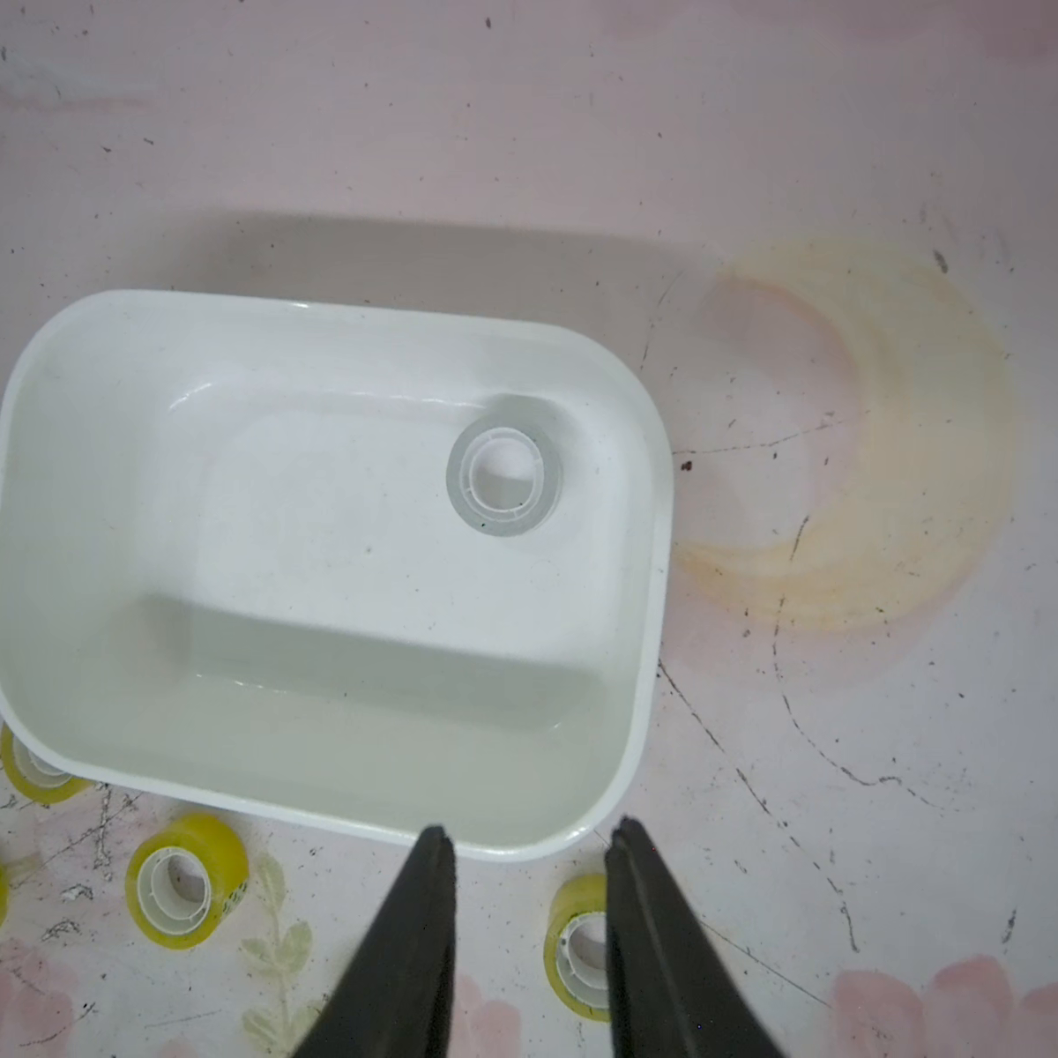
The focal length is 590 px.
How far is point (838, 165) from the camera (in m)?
0.24
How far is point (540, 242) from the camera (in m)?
0.26
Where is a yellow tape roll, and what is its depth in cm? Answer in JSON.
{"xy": [189, 872], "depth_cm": 27.9}
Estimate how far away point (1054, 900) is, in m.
0.23
